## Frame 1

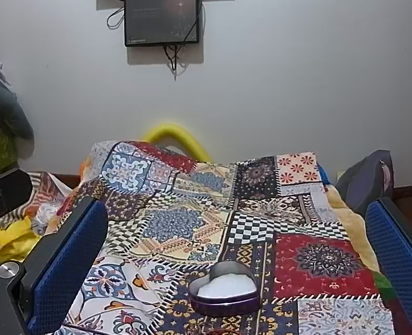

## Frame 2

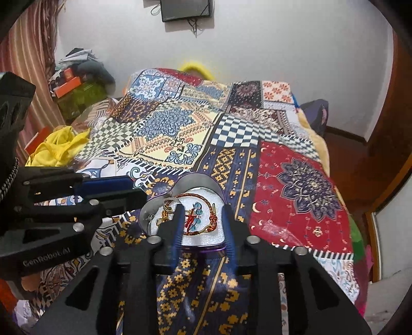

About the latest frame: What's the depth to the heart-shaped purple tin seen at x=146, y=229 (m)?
0.15
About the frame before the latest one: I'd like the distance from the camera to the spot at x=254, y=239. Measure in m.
0.60
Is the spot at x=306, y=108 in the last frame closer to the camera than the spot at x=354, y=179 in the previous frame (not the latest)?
Yep.
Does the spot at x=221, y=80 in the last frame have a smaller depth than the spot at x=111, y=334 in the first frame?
Nope.
